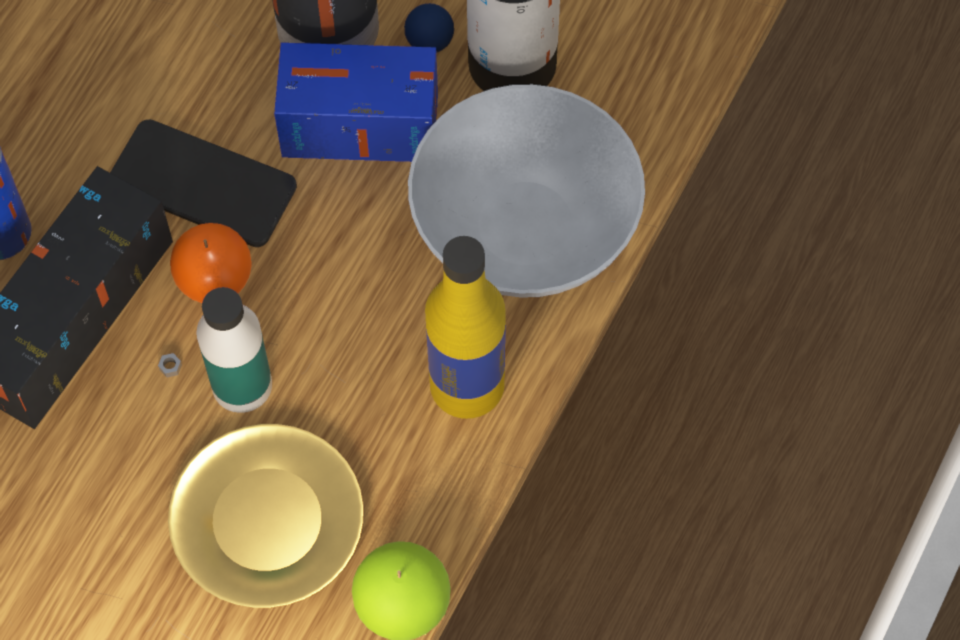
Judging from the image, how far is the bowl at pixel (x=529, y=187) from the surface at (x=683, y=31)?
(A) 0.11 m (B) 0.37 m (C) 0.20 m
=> C
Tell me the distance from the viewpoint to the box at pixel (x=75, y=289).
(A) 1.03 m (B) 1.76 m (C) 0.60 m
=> B
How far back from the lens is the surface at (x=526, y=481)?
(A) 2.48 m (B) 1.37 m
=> A
